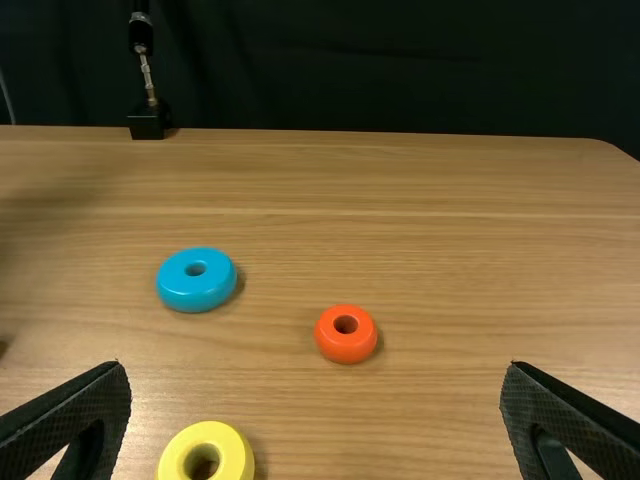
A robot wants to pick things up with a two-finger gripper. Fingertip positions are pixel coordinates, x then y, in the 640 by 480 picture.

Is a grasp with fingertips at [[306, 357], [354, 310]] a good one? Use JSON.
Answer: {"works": true}

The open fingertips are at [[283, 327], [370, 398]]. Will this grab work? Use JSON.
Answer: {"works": false, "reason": "slips"}

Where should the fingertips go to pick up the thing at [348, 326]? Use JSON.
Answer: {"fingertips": [[300, 335], [390, 347]]}

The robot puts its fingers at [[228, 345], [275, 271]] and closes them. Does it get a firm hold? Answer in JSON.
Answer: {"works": false, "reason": "misses"}

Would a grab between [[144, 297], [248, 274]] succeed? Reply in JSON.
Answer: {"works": true}

